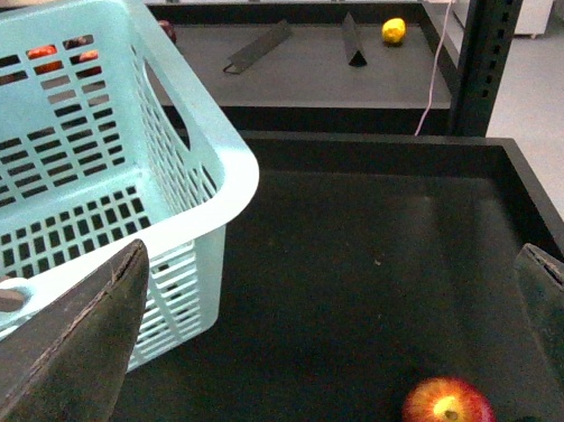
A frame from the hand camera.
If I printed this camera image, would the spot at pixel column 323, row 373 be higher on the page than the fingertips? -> No.
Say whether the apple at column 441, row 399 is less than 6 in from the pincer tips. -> No.
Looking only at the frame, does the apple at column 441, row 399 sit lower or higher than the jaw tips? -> Lower.
